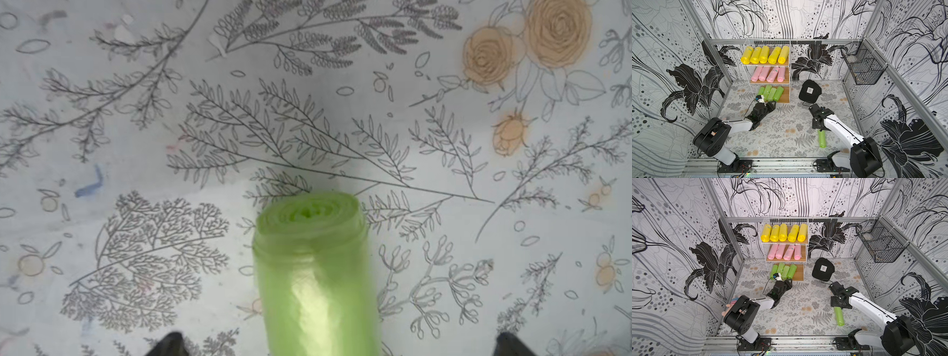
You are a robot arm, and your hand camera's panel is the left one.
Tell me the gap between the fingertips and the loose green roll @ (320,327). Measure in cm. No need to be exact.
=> around 4 cm
